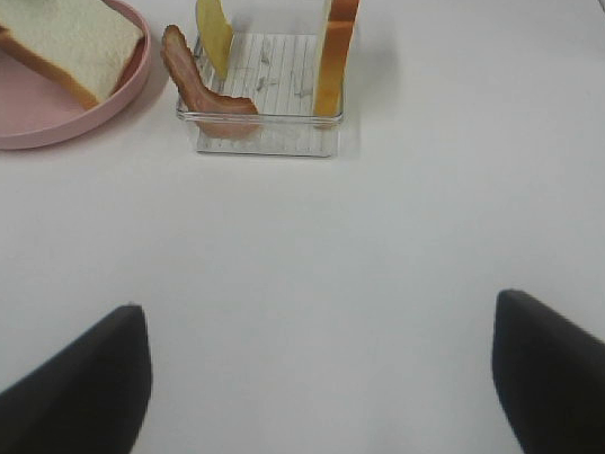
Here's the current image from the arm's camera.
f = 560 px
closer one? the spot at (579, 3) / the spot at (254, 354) spot at (254, 354)
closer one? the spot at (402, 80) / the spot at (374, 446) spot at (374, 446)
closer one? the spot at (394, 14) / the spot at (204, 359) spot at (204, 359)
